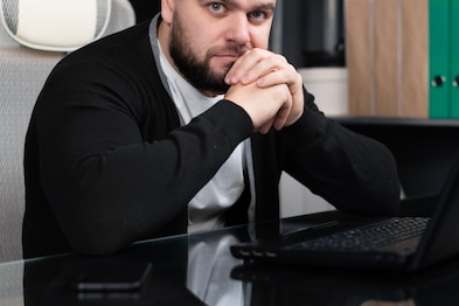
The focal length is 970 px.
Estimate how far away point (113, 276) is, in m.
0.98
